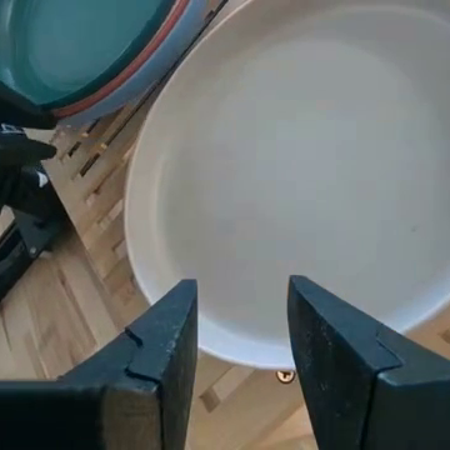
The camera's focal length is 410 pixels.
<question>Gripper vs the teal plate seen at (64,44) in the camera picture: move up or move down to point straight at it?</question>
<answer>Go up to aim at the teal plate seen at (64,44).</answer>
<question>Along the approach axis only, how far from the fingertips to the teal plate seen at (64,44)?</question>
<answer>235 millimeters in the pointing direction.</answer>
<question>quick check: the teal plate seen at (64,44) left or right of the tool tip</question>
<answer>The teal plate seen at (64,44)? left.</answer>
